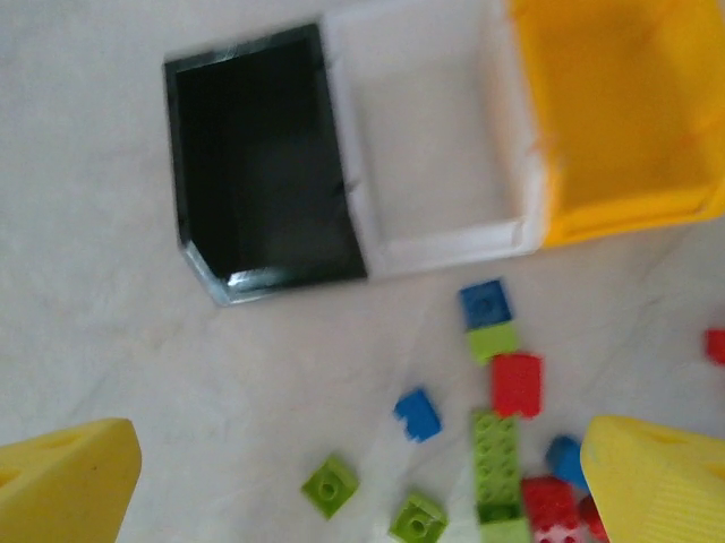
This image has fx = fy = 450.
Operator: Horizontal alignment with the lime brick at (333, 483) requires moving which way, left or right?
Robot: Looks like left.
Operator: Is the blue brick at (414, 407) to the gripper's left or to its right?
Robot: Confirmed: right.
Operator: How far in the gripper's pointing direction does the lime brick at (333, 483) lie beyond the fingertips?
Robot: 6 in ahead.
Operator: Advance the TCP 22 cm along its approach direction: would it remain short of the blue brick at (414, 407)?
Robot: no
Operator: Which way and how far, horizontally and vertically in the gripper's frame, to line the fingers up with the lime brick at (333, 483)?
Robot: The alignment correction needed for the lime brick at (333, 483) in the end effector's frame is 1 in to the left and 8 in down.
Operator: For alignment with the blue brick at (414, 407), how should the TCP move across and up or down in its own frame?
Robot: Go 2 in to the right and 6 in down.
